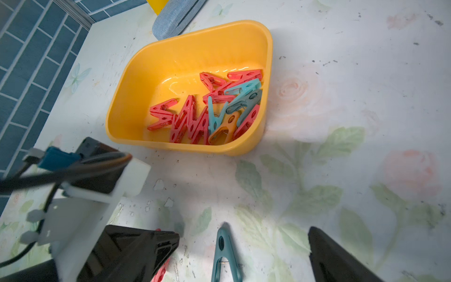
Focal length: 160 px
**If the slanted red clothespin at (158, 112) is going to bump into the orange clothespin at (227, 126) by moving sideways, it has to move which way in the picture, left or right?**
right

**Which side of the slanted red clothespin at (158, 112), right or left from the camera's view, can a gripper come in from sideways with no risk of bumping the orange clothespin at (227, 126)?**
left

